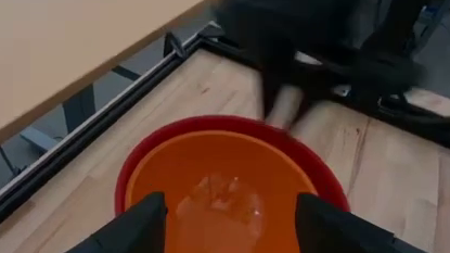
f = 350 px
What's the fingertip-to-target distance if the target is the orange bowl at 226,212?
14.3 in.
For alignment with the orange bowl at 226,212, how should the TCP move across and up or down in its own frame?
Right by 0.6 in / down by 7.1 in.
